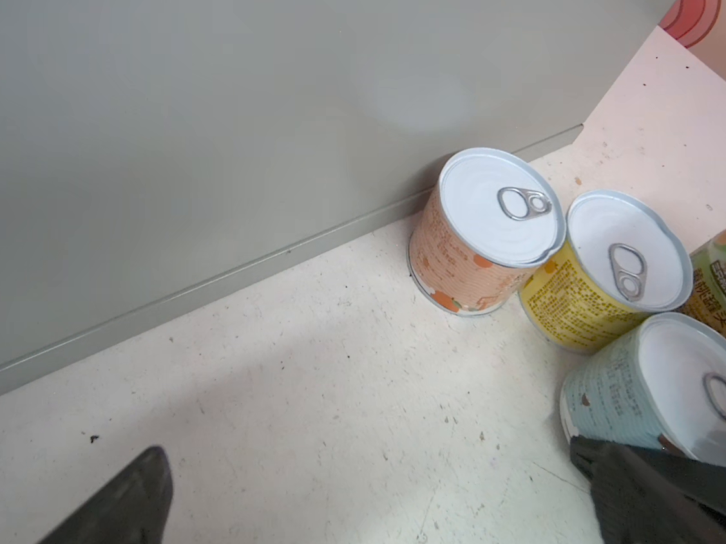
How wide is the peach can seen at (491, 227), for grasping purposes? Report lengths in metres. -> 0.066
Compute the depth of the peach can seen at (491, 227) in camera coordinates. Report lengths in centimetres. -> 23.1
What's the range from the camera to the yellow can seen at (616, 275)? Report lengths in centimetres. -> 23.3
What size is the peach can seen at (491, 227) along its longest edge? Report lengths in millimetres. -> 95
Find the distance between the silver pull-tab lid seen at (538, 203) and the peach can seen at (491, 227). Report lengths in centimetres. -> 3.8
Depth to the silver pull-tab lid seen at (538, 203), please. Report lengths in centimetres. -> 24.8
